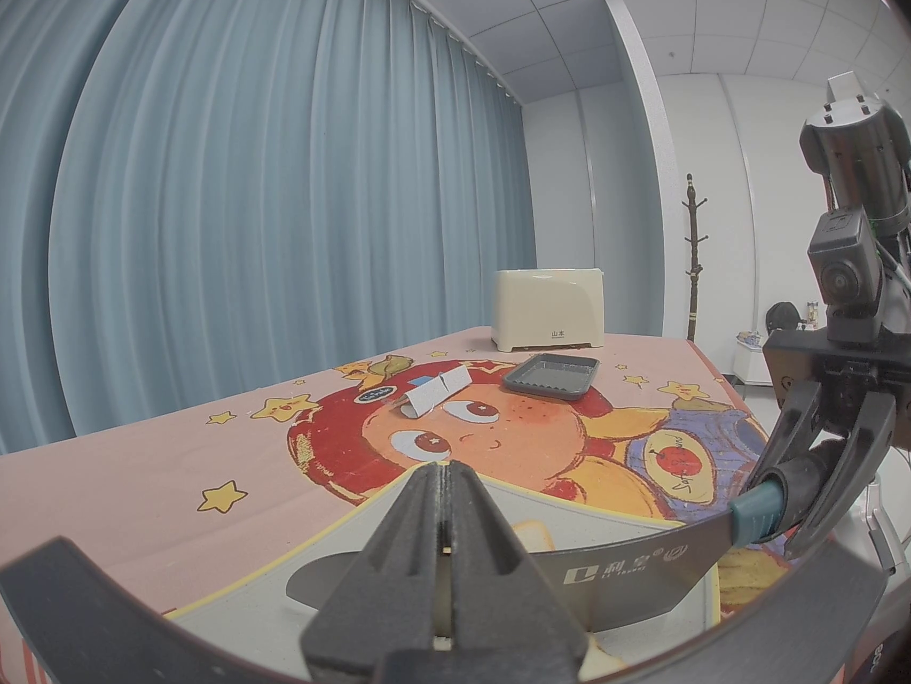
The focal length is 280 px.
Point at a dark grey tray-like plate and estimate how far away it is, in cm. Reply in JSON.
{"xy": [547, 375], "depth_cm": 38.1}
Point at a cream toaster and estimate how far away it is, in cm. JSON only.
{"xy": [543, 306], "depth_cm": 52.0}
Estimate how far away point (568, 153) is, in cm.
235.7
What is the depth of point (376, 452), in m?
0.222
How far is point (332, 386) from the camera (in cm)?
39.0
